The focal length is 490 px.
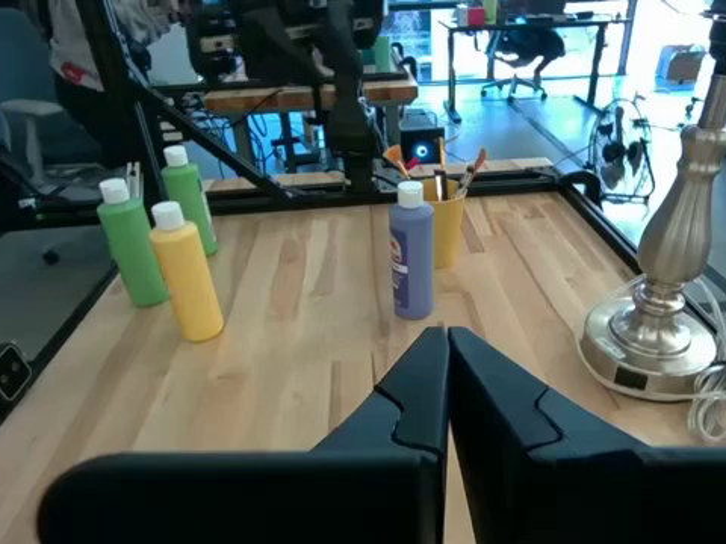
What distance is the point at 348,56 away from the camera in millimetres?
436

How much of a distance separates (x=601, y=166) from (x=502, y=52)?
2021mm

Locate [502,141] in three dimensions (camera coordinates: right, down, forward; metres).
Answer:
(1.015, -0.945, 3.480)

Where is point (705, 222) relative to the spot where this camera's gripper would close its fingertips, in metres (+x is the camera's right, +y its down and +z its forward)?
(0.272, -0.060, 0.285)

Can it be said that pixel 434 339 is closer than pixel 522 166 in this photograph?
Yes

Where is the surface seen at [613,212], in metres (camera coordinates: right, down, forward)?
(1.324, -0.316, 2.485)

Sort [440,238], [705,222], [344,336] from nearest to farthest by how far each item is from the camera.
[705,222], [344,336], [440,238]

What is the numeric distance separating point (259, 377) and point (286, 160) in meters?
2.318

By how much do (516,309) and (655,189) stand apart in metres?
2.524

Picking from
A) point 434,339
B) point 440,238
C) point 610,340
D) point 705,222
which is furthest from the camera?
point 440,238

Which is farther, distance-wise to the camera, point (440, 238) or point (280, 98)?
point (280, 98)

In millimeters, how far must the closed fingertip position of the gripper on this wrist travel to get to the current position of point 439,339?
13

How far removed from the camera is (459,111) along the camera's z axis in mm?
4264

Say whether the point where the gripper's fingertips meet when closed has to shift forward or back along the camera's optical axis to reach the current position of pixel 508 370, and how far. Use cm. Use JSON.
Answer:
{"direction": "back", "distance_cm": 2.8}

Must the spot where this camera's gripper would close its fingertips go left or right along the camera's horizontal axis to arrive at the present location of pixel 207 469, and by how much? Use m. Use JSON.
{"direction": "left", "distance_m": 0.032}

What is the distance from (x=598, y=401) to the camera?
0.453 m

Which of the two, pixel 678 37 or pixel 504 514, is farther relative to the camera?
pixel 678 37

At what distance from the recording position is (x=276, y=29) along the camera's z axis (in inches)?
15.84

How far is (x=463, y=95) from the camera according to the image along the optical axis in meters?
4.624

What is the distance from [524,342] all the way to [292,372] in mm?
255

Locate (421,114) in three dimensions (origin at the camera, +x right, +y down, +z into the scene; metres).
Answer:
(0.277, -0.739, 2.286)

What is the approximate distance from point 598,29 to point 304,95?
340.7cm

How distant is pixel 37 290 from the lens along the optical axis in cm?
237.6

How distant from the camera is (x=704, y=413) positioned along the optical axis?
0.401 meters

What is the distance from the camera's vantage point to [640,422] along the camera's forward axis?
426 millimetres

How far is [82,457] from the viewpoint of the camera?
18.15 inches

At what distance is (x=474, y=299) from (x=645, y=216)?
2.257 m
